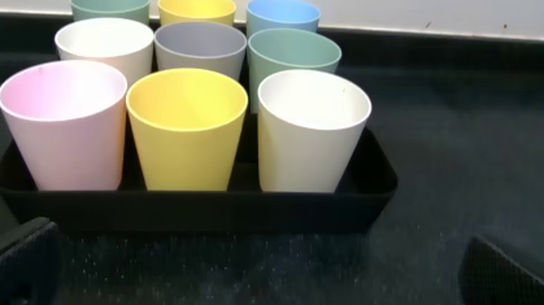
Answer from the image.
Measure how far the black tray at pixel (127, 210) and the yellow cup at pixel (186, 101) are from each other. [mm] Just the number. 84
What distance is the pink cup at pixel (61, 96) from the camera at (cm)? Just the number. 28.6
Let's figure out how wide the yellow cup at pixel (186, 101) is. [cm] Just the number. 6.4
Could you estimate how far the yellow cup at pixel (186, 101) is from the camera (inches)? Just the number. 11.7
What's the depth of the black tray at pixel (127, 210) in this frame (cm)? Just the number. 26.5
